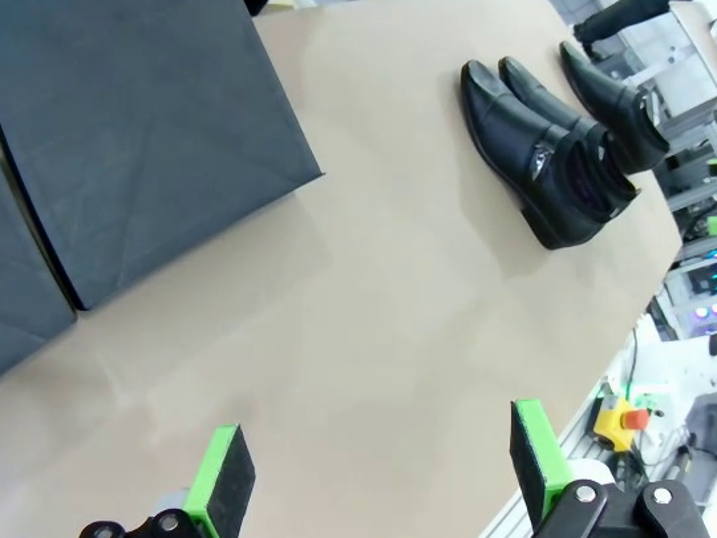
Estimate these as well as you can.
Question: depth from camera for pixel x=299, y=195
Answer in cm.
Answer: Roughly 44.5 cm

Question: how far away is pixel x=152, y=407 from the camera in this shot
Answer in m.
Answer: Roughly 0.337 m

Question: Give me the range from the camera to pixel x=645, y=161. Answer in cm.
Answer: Roughly 73.4 cm

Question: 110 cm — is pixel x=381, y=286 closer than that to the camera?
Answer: Yes

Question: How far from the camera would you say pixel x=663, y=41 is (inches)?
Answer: Roughly 92.6 in

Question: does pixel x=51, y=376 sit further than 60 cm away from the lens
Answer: No

